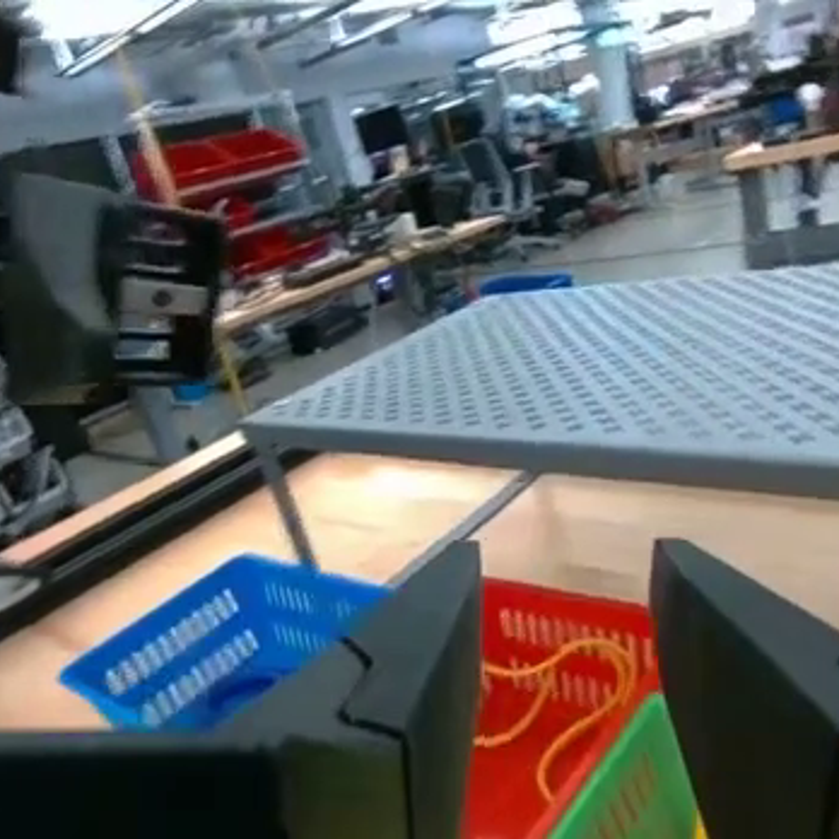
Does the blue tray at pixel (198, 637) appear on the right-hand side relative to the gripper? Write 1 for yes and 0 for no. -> 0
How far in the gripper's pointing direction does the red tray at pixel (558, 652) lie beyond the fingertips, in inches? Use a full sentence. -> Along where the gripper points, the separation between its tips and the red tray at pixel (558, 652) is 7.1 in.
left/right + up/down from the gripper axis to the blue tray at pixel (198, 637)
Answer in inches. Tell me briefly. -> Move the gripper 6.6 in left and 7.6 in down.
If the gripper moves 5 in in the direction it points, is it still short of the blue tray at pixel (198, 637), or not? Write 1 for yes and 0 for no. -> 1
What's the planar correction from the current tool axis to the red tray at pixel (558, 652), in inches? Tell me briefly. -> Move 0.7 in right and 5.7 in down.
